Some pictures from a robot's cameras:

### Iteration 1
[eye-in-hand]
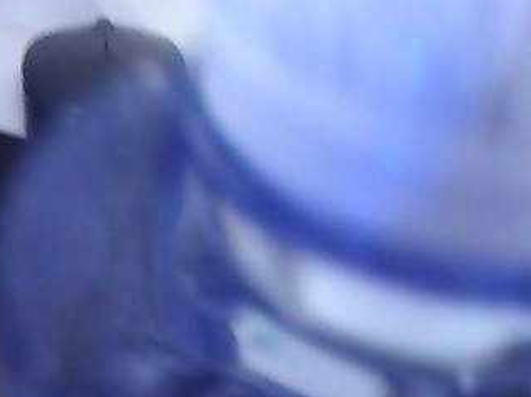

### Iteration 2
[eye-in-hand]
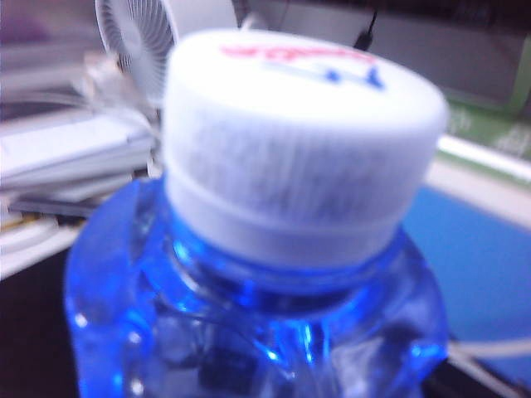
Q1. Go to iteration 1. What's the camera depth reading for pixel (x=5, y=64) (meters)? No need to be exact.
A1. 0.35

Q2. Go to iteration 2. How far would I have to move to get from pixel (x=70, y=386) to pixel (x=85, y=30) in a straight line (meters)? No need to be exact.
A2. 0.59

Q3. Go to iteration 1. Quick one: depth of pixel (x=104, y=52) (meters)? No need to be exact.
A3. 0.32

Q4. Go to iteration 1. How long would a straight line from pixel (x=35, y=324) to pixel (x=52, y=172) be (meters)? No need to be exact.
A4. 0.06

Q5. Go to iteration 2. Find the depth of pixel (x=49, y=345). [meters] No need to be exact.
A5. 0.24

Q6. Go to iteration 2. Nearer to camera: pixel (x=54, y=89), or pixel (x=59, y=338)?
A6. pixel (x=59, y=338)

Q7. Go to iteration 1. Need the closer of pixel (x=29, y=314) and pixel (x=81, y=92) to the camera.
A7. pixel (x=29, y=314)

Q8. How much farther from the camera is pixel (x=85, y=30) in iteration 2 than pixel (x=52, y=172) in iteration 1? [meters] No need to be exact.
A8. 0.38

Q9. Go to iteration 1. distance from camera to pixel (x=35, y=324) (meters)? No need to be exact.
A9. 0.21

